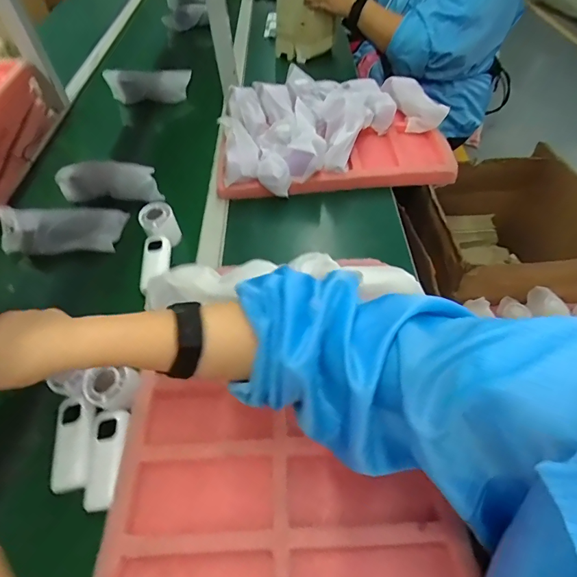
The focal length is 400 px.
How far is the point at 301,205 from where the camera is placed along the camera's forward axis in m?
0.712

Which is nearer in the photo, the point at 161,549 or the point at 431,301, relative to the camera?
the point at 431,301

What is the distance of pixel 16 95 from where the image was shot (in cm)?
85.7

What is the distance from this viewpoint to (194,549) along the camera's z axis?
1.196 ft

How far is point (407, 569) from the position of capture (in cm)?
34.8

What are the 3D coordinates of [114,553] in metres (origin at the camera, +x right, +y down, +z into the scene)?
(-0.160, 0.244, 0.365)

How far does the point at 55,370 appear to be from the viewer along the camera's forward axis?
0.319 meters

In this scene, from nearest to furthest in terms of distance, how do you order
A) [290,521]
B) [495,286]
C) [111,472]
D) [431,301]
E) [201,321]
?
1. [431,301]
2. [201,321]
3. [290,521]
4. [111,472]
5. [495,286]

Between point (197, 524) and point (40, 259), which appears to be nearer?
point (197, 524)

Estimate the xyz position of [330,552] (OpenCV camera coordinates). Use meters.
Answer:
(0.038, 0.239, 0.359)

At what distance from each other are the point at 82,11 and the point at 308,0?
1.439 m

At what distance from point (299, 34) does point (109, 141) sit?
0.572 metres

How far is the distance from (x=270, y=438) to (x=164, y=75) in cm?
85.5

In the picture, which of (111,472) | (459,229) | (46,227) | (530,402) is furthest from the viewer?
(459,229)

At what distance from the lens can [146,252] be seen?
24.46 inches

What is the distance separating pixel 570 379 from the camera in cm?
20.0

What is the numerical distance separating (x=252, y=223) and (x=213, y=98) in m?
0.868

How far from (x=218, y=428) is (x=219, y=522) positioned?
3.44 inches

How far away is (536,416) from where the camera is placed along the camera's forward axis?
0.698 feet

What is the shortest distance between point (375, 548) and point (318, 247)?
47.3 centimetres

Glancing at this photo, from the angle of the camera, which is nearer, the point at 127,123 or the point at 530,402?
the point at 530,402

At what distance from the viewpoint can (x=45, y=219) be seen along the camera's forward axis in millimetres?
656

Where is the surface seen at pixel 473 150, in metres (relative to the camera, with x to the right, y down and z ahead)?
(1.032, -0.769, 2.211)
